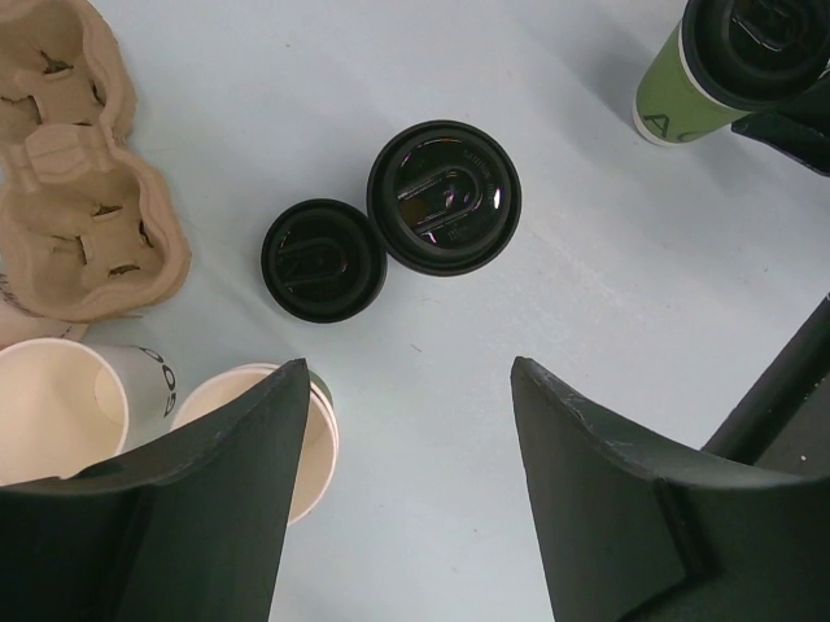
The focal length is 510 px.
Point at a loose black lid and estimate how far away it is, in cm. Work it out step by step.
Pixel: (326, 261)
Endpoints: (294, 206), (349, 317)
Span in pixels = sqrt((349 - 294)**2 + (317 - 206)**2) = 124 px
True span ~ 8.7 cm
Distance from the camera = focal length * true span / span in pixels = 510 * 8.7 / 124 = 35.8 cm
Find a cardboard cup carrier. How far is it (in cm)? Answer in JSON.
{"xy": [78, 195], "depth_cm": 33.6}
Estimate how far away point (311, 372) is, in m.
0.380
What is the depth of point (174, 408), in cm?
37.9
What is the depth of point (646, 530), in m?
0.068
